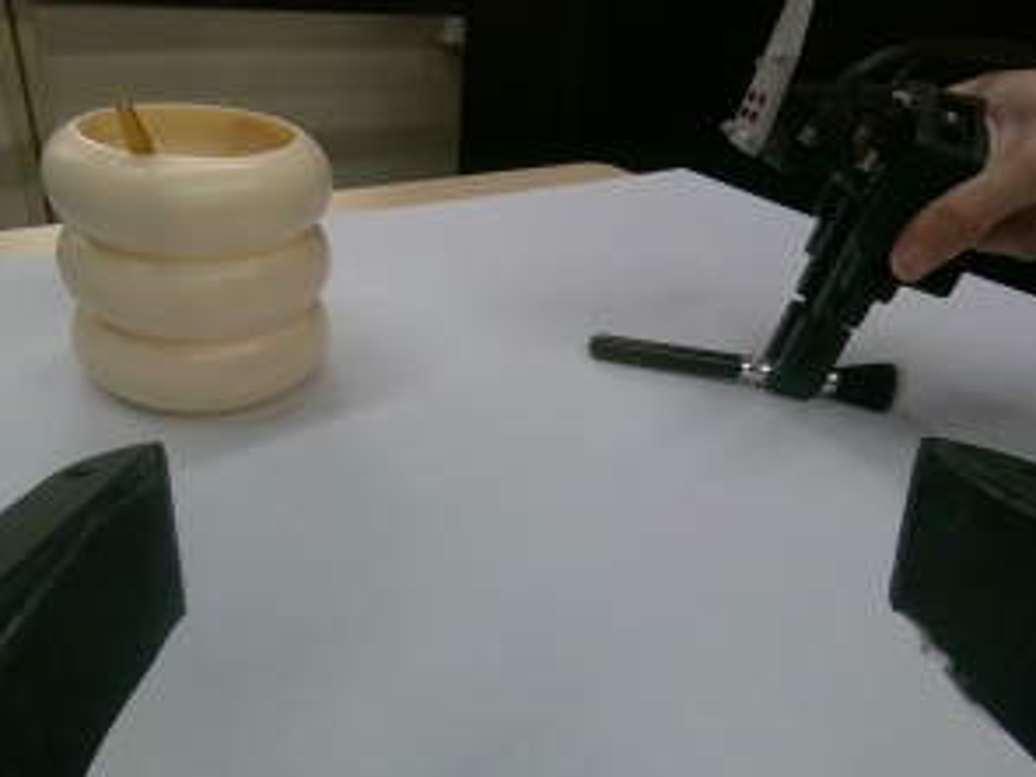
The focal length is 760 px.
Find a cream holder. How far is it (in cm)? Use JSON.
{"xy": [194, 246], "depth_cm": 25.6}
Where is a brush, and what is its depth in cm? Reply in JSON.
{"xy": [862, 383], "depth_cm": 35.3}
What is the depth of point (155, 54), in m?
1.405
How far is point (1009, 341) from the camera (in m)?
0.449
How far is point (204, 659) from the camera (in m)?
0.207
